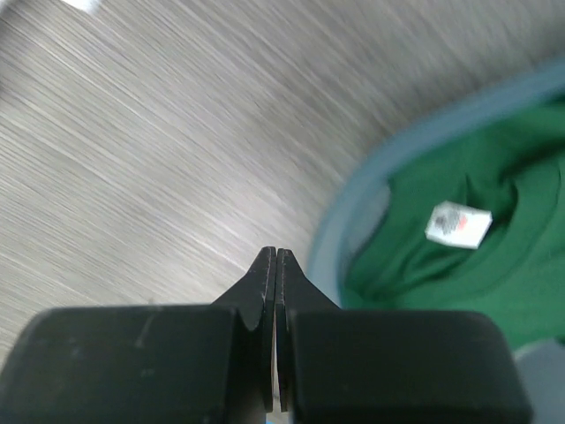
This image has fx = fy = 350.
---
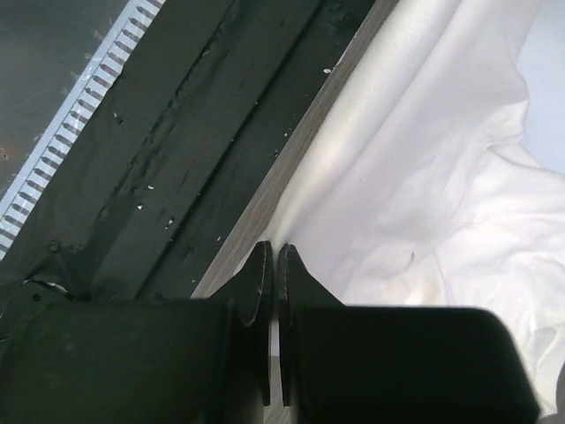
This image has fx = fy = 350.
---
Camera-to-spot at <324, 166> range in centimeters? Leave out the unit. 14.0
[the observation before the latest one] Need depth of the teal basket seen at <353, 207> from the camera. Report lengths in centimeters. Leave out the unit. 22.9
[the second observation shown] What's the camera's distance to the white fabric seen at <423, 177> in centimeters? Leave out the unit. 29.3
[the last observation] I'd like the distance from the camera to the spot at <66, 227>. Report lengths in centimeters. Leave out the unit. 27.9
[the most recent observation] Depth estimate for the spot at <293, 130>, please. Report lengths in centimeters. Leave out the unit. 30.2
